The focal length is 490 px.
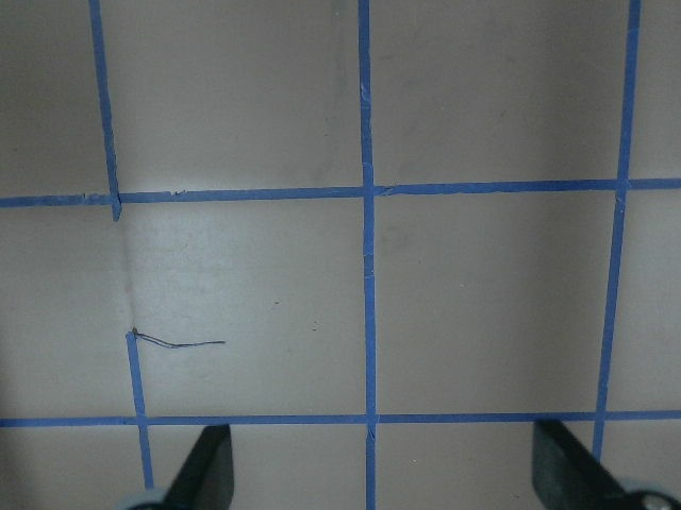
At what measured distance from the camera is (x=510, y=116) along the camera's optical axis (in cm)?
45.5

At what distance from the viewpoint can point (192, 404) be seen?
20.77 inches

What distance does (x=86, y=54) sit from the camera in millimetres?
454

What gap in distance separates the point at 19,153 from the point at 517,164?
18.75 inches

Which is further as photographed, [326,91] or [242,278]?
[242,278]

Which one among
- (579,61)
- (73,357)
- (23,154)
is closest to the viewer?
(579,61)

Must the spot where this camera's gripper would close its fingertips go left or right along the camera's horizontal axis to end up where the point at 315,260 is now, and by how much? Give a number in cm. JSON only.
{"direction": "left", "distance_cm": 3.9}

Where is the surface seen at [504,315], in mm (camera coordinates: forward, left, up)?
(496, -162, -60)

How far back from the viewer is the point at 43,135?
471 mm

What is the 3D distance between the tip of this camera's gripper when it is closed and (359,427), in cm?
38.8

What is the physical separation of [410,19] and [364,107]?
8.5 centimetres

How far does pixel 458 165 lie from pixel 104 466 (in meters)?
0.498

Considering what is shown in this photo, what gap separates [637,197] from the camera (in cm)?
46.7

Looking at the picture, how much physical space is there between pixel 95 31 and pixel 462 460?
560 mm

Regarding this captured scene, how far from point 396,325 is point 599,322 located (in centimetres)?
20.3

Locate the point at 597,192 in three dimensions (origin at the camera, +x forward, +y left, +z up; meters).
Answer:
(0.467, -0.241, 0.059)

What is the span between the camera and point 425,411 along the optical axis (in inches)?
20.51

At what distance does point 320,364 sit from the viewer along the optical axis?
1.684 ft

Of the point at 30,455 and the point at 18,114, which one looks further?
the point at 30,455

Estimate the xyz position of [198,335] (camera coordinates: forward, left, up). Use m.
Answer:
(0.511, 0.149, -0.083)

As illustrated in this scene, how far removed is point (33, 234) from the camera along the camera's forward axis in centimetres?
49.3

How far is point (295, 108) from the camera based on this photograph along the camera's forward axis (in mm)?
459

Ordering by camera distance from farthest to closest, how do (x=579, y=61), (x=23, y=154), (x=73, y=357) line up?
(x=73, y=357), (x=23, y=154), (x=579, y=61)

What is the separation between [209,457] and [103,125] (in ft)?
1.412

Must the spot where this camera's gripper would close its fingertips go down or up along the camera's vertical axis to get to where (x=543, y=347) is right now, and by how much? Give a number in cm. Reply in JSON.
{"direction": "down", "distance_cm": 3.7}

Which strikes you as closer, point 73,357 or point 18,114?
point 18,114

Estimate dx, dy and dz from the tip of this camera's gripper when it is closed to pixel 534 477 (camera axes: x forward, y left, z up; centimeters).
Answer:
(-1.6, -4.4, -0.8)
